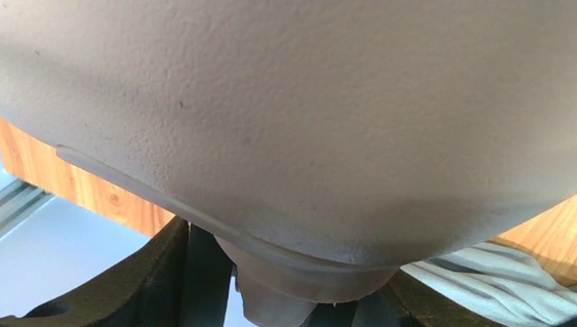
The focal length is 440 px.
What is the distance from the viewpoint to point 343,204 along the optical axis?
0.224ft

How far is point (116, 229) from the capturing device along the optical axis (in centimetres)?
52.1

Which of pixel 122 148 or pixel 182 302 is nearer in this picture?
pixel 122 148

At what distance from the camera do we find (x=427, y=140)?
6.1 centimetres

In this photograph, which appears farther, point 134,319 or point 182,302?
point 182,302

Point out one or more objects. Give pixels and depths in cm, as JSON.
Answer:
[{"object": "shell", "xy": [298, 82], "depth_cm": 5.8}]

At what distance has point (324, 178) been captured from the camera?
0.217 feet

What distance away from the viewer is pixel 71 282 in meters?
0.461

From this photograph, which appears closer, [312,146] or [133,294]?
[312,146]

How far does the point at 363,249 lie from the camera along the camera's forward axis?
0.075 m

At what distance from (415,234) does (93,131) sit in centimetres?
5.5

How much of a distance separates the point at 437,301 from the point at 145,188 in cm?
6.1

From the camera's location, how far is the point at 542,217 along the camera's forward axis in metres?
0.292

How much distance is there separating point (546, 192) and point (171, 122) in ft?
0.190

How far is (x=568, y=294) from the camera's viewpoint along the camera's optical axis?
0.942ft

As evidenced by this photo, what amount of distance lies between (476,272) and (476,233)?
0.842 feet

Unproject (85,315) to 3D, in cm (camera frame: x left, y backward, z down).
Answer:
(3.3, -7.1, 2.5)

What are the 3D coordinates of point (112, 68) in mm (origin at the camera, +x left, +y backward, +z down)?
(24, -61, -13)
